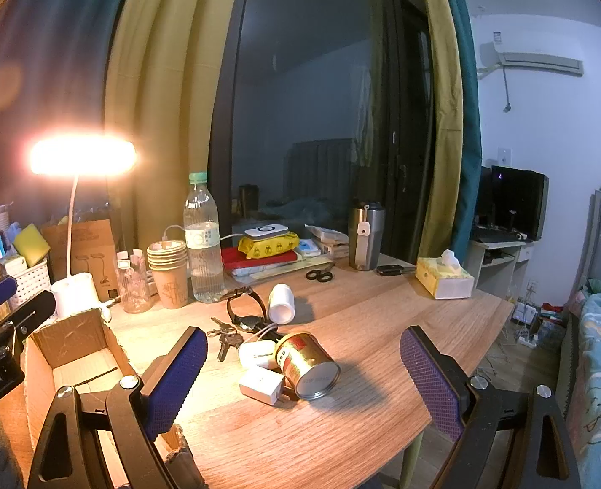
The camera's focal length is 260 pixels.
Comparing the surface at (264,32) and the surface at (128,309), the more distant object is the surface at (264,32).
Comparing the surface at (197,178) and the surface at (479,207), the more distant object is the surface at (479,207).
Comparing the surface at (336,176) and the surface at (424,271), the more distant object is the surface at (336,176).
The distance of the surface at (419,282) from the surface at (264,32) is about 0.890 m.
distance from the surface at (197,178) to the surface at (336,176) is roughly 0.730 m
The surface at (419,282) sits 0.548 m from the camera.
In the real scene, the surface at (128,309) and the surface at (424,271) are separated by 0.600 m, point to point.
